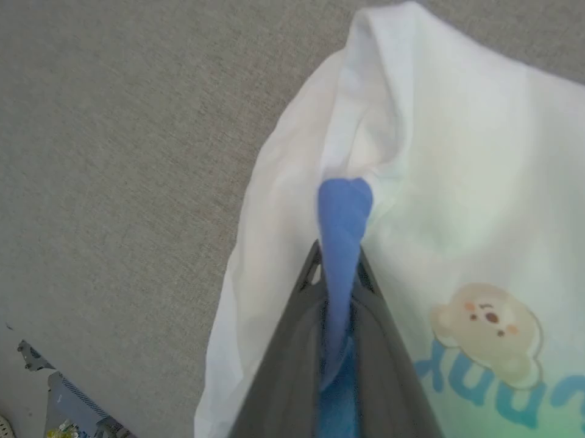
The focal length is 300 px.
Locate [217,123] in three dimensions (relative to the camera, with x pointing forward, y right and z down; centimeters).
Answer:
(12.6, -3.0, -3.9)

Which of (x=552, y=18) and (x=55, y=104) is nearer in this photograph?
(x=552, y=18)

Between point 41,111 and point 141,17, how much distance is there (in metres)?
0.07

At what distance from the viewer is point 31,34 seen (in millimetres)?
151

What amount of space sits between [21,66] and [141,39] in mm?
73

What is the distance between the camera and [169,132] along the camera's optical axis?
13.2 cm

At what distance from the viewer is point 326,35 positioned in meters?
0.11

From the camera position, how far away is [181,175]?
0.13m

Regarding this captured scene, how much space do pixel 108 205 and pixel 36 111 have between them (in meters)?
0.06

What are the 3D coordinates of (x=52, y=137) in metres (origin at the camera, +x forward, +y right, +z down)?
(0.151, -0.114, -0.039)

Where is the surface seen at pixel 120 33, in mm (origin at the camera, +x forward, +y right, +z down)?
(135, -75, -81)

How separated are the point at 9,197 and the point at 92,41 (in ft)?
0.29

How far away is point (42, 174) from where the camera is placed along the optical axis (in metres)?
0.15

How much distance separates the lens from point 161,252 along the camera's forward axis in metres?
0.14

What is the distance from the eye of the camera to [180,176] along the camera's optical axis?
132mm

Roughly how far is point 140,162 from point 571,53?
0.557 ft

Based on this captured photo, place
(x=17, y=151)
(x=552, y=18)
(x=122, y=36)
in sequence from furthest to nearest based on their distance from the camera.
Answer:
(x=17, y=151)
(x=122, y=36)
(x=552, y=18)

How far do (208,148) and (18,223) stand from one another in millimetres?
113

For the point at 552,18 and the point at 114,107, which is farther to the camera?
the point at 114,107

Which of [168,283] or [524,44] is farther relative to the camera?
[168,283]

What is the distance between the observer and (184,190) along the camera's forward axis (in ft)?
0.43

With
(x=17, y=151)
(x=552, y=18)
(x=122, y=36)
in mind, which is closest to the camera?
(x=552, y=18)

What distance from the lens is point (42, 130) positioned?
0.498 feet
